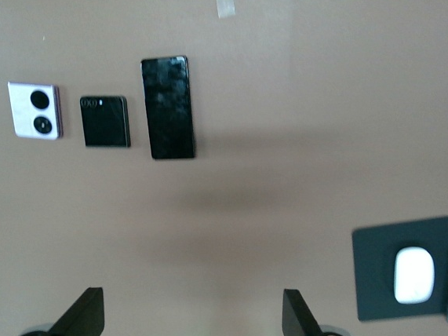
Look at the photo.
<question>If the photo were flipped vertically, which side would the black flip phone be on, right or left?
a) right
b) left</question>
<answer>b</answer>
<question>Compared with panning right, does panning the camera left carry less or more chance of the black flip phone blocking the middle of the view?
a) more
b) less</question>
<answer>a</answer>
